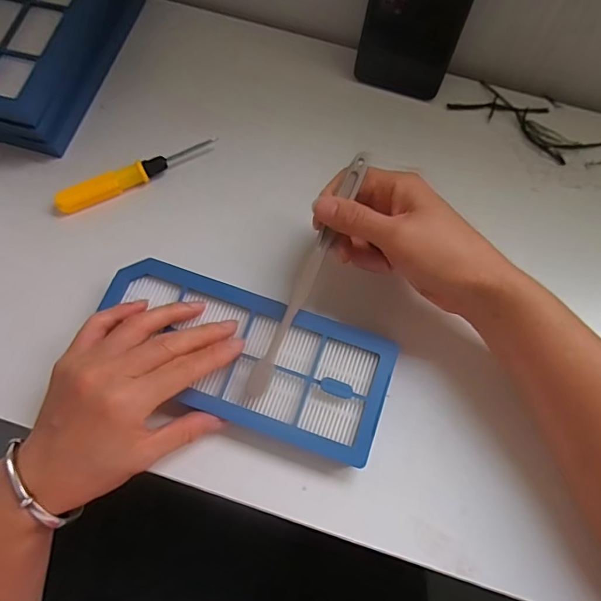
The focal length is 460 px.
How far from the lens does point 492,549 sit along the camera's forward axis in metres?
0.29

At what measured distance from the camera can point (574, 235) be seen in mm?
383

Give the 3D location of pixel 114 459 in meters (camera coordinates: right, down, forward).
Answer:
(-0.108, 0.093, 0.267)

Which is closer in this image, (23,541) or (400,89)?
(23,541)

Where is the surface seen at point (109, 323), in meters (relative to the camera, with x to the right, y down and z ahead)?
(-0.126, 0.015, 0.303)

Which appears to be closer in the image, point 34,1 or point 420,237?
point 420,237

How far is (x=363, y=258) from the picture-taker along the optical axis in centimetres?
31.3

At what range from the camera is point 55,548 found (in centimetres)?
40.0

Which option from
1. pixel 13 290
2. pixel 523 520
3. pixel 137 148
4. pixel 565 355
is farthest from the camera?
pixel 137 148

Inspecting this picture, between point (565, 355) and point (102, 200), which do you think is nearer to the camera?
point (565, 355)

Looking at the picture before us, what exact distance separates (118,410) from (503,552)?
10.03 inches

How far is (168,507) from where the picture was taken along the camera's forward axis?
477 millimetres

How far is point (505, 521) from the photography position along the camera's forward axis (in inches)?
11.67

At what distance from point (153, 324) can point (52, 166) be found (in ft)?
0.60

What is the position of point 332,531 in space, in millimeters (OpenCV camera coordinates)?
(21, 151, 299)

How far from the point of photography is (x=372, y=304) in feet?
1.07

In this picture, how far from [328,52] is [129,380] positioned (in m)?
0.33

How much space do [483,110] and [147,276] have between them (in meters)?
0.32

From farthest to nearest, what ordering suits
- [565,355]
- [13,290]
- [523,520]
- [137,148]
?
[137,148]
[13,290]
[523,520]
[565,355]

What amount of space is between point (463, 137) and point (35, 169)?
36.5 cm

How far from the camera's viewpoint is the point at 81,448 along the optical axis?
10.28 inches

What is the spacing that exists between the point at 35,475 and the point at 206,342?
0.408ft

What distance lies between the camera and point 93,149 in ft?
1.27
